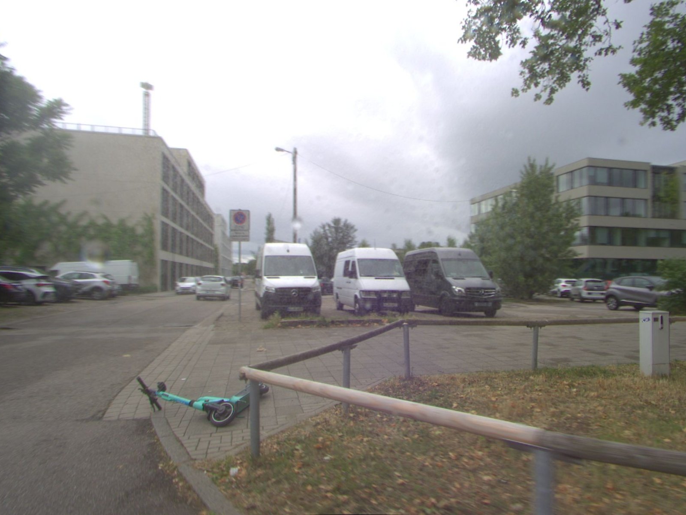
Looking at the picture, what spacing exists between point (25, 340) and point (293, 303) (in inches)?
262

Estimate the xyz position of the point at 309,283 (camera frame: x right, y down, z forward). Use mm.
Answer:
(-1079, 803, 13622)

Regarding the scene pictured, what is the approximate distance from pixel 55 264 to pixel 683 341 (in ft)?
148

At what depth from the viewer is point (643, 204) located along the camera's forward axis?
5624 cm

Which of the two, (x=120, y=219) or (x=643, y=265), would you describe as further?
(x=643, y=265)

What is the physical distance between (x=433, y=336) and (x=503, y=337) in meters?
1.66

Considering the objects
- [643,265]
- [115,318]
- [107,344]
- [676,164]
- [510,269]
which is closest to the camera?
[107,344]

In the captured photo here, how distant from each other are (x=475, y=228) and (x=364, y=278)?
58863 millimetres

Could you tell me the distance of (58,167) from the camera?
15653 mm

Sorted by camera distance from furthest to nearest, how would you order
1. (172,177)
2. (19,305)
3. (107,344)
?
(172,177), (19,305), (107,344)

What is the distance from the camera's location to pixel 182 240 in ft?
176

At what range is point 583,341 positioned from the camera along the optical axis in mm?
9058

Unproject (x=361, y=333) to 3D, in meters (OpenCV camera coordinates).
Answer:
(0.46, 1.79, 10.28)

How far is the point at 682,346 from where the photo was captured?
859 cm

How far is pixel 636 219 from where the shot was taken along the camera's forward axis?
5488 cm

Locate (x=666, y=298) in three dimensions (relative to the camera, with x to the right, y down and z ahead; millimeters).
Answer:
(11382, 1381, 14499)

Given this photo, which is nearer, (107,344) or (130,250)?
(107,344)

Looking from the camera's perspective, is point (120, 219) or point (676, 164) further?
point (676, 164)

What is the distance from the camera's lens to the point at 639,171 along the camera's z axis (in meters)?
55.7

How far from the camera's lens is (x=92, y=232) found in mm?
39727

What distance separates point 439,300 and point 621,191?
51965 mm

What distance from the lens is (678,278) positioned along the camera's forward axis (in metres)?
13.9

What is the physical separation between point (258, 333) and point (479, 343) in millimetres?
5232
